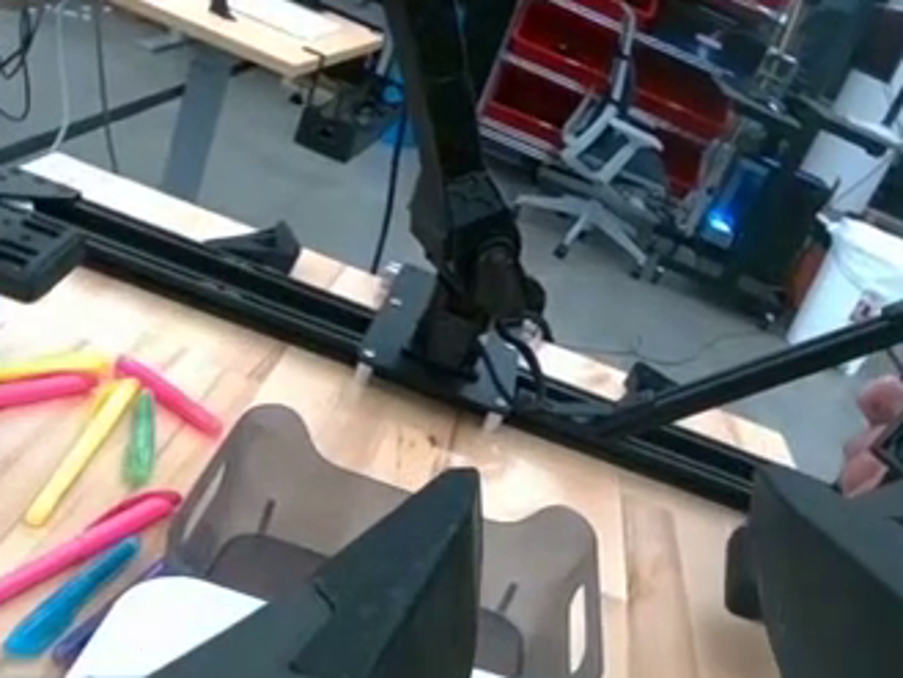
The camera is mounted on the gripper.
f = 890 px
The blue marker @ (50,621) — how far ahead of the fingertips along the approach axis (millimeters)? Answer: 230 millimeters
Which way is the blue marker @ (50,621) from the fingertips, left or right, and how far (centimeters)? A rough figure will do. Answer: 23 centimeters left
